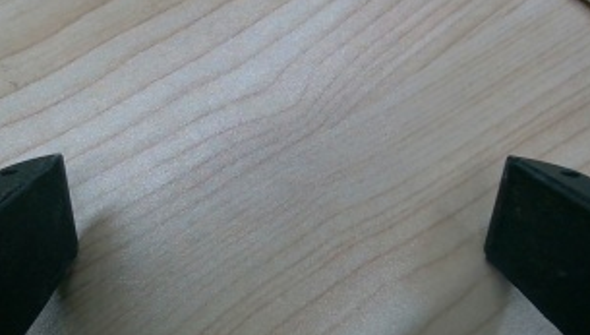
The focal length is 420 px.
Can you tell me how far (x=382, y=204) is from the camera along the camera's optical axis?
0.336 ft

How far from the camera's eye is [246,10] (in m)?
0.12

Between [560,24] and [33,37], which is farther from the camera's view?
[560,24]

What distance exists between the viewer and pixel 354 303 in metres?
0.09

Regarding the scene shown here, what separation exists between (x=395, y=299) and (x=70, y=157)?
8.3cm

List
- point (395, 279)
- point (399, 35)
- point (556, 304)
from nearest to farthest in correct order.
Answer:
point (556, 304) < point (395, 279) < point (399, 35)

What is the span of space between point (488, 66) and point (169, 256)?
99 mm

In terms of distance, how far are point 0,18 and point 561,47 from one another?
0.524ft

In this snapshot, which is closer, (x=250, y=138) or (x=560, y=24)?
(x=250, y=138)

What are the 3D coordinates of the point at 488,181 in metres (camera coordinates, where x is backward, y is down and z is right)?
(-0.108, 0.003, 0.047)

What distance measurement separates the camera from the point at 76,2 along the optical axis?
0.385 feet

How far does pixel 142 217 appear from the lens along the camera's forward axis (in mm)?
94

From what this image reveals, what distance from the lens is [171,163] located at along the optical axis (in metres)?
0.10

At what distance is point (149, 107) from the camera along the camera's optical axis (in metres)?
0.11

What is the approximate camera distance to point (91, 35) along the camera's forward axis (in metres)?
0.11

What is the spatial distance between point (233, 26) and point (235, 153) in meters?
0.04

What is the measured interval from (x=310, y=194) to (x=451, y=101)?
1.85 inches

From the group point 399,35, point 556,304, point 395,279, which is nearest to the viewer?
point 556,304

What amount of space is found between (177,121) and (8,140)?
0.139 feet

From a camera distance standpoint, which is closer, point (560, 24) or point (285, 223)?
point (285, 223)

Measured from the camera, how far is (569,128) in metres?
0.12

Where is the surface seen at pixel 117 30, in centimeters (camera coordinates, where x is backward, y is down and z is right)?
(-11.5, -3.9, -5.0)

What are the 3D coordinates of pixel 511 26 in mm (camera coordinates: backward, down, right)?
(-129, -41, 62)
